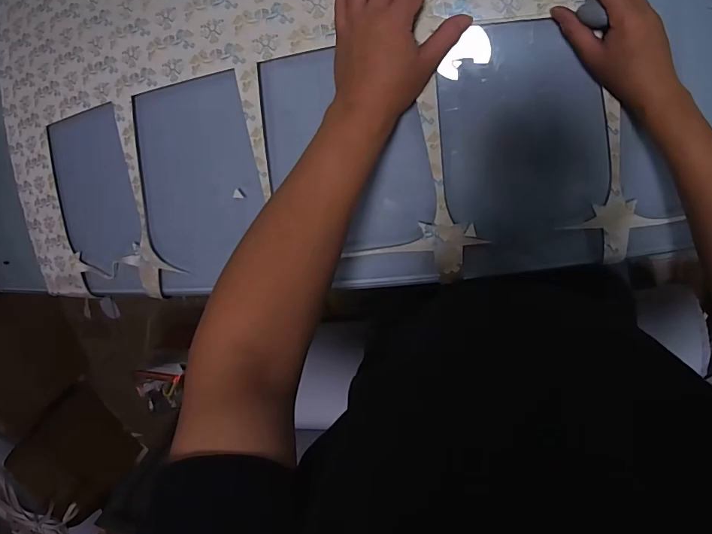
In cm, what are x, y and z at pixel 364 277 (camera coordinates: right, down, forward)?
(1.0, 1.2, 51.1)

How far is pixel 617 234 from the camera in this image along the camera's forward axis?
16.57 inches

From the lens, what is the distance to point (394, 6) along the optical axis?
35.4cm

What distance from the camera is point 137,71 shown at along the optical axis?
1.566 feet

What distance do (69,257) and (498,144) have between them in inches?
24.51

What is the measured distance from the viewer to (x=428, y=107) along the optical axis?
1.392 feet

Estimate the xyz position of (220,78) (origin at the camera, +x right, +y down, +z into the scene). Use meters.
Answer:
(-0.152, -0.198, 0.458)

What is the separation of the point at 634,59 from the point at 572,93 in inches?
3.70

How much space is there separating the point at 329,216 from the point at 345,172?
0.04m

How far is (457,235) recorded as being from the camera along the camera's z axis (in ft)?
1.52

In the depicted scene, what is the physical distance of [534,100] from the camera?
0.40 m

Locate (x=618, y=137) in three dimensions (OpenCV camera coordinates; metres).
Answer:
(0.259, -0.123, 0.390)

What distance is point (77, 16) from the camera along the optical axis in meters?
0.47

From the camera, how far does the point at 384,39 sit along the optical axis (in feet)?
1.18

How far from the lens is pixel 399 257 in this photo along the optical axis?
0.49 m
